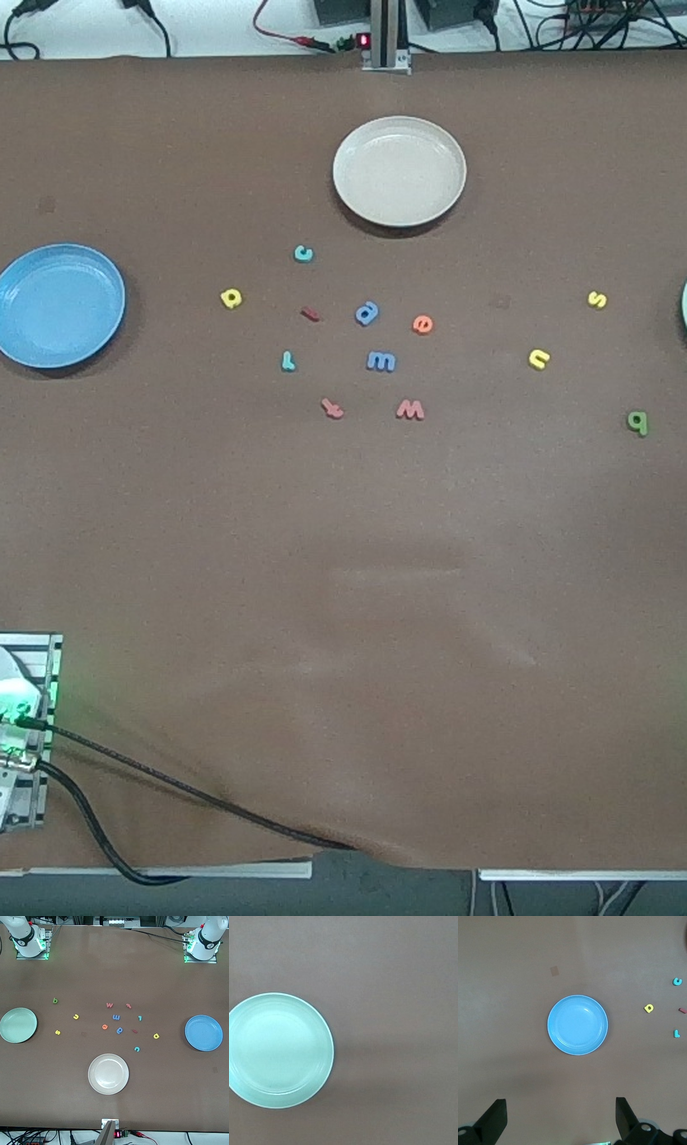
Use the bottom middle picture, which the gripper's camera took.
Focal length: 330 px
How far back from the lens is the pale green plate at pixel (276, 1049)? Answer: 57.2 centimetres
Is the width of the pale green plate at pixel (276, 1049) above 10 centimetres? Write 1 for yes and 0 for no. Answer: 1
